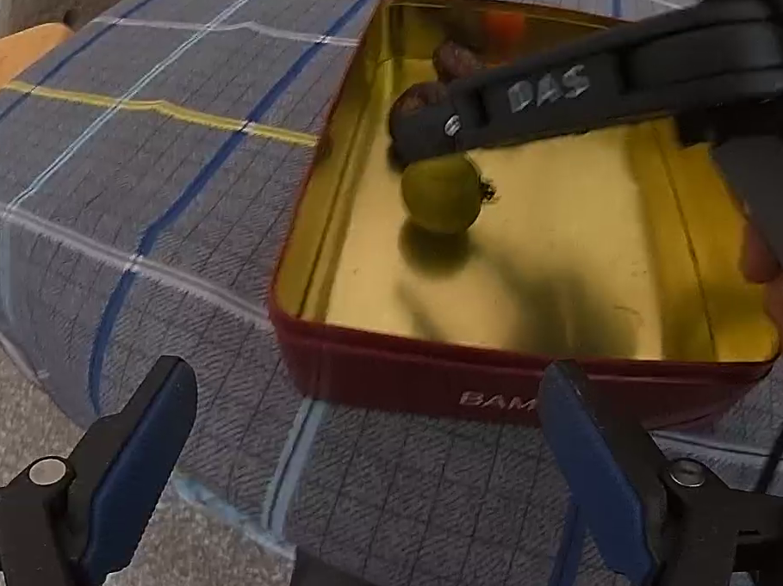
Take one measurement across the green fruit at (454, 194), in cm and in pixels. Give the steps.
Physical size ~ 3.8 cm
Edges: (405, 204), (490, 187)
Size in pixels = sqrt((490 - 405)**2 + (204 - 187)**2) = 87 px
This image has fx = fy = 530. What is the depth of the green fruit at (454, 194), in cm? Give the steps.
Depth = focal length * physical size / size in pixels = 530 * 3.8 / 87 = 23.1 cm
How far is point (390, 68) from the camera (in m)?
0.332
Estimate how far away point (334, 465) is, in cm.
17.3
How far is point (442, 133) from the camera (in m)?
0.189
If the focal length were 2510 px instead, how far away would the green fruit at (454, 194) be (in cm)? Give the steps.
Depth = focal length * physical size / size in pixels = 2510 * 3.8 / 87 = 109.6 cm
